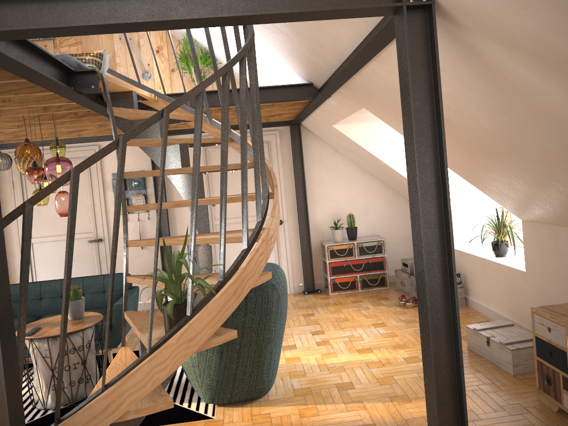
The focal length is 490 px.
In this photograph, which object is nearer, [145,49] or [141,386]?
[141,386]

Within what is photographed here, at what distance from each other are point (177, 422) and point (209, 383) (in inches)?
13.2

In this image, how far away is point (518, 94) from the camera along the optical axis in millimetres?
2403

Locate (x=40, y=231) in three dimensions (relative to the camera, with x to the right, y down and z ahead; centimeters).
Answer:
(-327, 53, 661)

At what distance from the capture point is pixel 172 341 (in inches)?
92.2

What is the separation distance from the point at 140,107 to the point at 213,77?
2.04 m

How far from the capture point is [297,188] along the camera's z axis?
678 centimetres

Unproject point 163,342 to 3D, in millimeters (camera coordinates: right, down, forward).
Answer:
(-584, 728, 2380)

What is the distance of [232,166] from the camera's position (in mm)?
3581

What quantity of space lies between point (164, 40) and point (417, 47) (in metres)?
5.21

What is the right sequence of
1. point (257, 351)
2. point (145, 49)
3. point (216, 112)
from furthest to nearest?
point (145, 49)
point (216, 112)
point (257, 351)

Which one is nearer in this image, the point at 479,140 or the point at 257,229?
the point at 257,229

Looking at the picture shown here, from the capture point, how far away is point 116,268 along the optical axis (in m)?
6.73

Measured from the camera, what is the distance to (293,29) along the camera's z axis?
3531 mm

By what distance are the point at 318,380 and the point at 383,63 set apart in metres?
2.52

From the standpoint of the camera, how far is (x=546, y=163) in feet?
9.65

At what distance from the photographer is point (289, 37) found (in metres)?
3.76

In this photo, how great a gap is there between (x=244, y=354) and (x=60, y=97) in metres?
2.38

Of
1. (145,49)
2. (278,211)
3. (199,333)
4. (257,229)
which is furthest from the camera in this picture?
(145,49)

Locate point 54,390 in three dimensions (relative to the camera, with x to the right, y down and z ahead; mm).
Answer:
(-1799, 1558, 3855)

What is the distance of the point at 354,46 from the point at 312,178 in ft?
12.7

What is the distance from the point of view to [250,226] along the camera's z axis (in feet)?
22.5

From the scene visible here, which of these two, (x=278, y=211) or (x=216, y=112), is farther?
(x=216, y=112)
